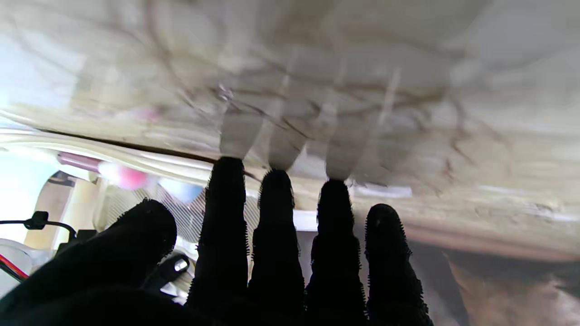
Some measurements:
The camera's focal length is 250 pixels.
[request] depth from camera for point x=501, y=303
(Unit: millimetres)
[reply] roughly 424 millimetres
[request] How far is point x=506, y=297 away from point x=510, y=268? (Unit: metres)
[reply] roughly 0.051 metres
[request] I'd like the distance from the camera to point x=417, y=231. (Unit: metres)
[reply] roughly 0.516 metres
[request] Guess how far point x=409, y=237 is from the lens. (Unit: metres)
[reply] roughly 0.516 metres
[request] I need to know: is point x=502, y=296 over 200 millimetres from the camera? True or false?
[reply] true
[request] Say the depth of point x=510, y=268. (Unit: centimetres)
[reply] roughly 43.6 centimetres
